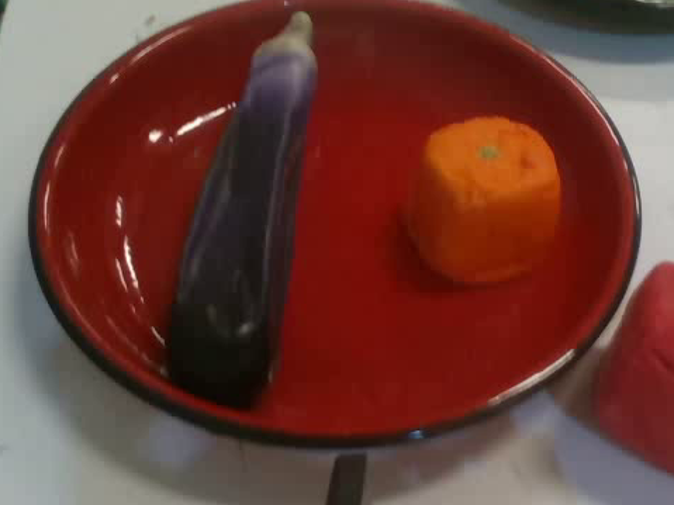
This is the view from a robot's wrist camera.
> To crop this photo so the eggplant stays in but the orange fruit at (483,200) is cut off, which side should I trim from, left or right?
right
> If a bug swapped left and right in a detector, which object would it wrongly call the right one, the eggplant or the orange fruit at (483,200)?
the eggplant
